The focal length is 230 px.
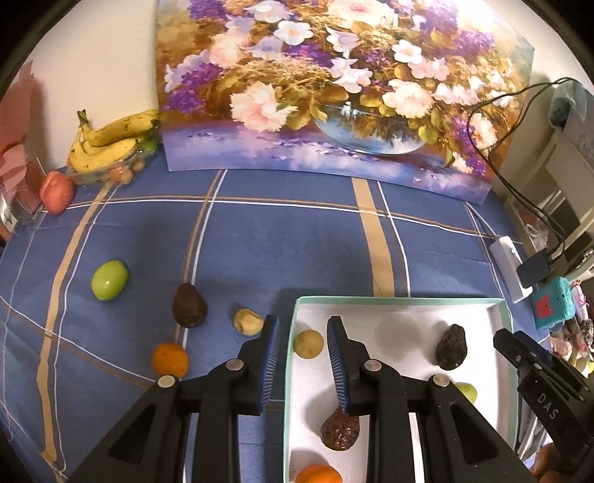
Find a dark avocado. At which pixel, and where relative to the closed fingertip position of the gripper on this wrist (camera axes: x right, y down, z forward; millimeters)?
[189, 305], offset (-99, 5, 53)

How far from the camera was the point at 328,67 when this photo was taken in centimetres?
20.5

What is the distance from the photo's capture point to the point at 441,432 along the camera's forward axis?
41 mm

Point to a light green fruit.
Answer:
(110, 279)

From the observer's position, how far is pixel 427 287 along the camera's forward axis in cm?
24.1

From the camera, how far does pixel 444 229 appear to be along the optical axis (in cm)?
30.0

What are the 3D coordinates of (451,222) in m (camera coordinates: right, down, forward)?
(0.248, -0.064, 0.312)

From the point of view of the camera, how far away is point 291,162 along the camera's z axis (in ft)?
1.012

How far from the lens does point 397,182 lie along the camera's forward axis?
0.331 meters

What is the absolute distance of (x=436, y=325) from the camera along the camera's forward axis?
22.2cm

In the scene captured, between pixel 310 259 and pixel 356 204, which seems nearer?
pixel 310 259

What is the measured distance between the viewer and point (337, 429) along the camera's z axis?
142 millimetres

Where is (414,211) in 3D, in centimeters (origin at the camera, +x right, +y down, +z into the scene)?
(17.3, -7.5, 30.8)

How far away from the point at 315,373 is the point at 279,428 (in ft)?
0.206

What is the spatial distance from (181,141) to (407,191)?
363mm

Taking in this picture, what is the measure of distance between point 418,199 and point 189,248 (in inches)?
13.40

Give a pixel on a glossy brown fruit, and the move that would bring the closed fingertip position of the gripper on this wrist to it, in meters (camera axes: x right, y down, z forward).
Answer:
(340, 428), offset (0.032, 0.097, 0.012)

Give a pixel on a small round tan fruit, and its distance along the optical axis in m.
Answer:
(308,344), 0.185 m

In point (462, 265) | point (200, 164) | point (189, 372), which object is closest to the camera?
point (189, 372)

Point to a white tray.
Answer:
(505, 323)

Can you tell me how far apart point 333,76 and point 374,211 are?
19.1 centimetres

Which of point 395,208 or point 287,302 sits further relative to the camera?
point 395,208

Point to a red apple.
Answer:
(56,191)
